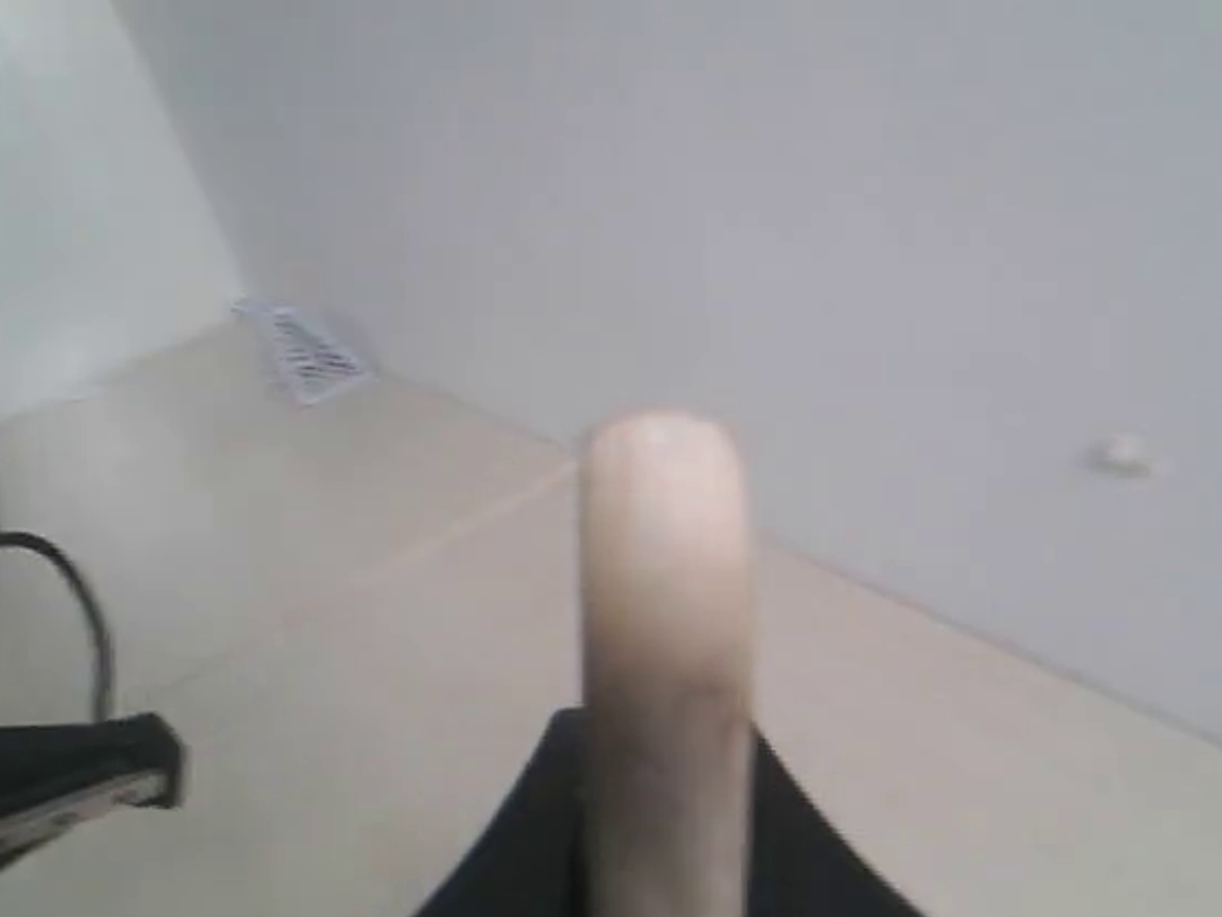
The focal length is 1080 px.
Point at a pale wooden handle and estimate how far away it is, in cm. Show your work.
Position in the image: (667, 550)
Edge pixels: (587, 734), (750, 734)
Apparent size = 750 - 587 = 163 px
Real size ≈ 1.1 cm
Depth = focal length × real size / apparent size = 1080 × 1.1 / 163 = 7.3 cm
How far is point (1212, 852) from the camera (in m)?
0.408
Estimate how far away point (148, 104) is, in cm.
183.1
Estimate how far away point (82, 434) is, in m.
1.623
